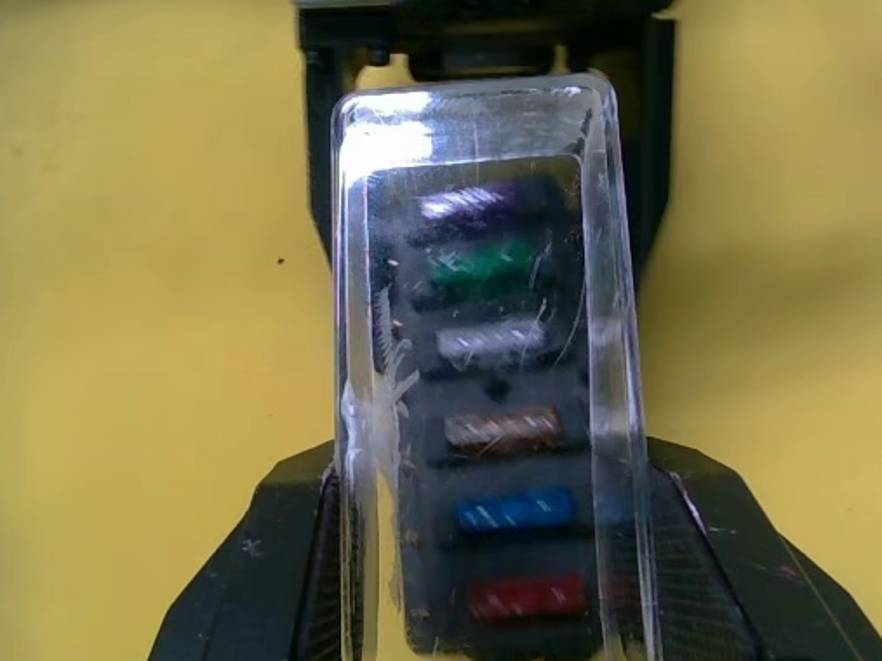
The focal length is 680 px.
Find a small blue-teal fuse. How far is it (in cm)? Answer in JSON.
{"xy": [534, 508], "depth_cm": 9.0}
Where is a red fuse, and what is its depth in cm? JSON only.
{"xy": [496, 600], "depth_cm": 9.1}
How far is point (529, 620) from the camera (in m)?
0.091
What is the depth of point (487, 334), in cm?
9.5
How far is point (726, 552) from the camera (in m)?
0.066
